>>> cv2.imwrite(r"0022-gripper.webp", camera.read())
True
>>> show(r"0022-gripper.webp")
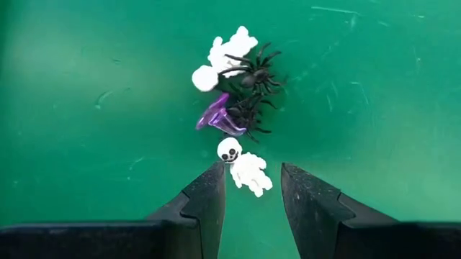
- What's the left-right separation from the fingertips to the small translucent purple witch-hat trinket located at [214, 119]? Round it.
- 2 cm to the left
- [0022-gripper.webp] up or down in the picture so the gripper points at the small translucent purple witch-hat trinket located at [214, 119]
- up
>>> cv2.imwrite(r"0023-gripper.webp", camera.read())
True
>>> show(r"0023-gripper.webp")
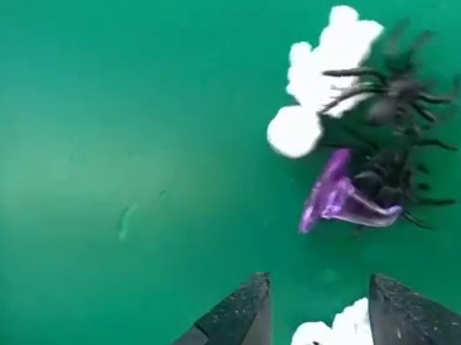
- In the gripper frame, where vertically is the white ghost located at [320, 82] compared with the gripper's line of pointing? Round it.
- 5 cm up
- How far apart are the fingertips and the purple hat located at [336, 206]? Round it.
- about 2 cm
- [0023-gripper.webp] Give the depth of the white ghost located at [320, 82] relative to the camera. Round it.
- about 9 cm
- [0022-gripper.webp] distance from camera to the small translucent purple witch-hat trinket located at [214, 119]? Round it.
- about 12 cm
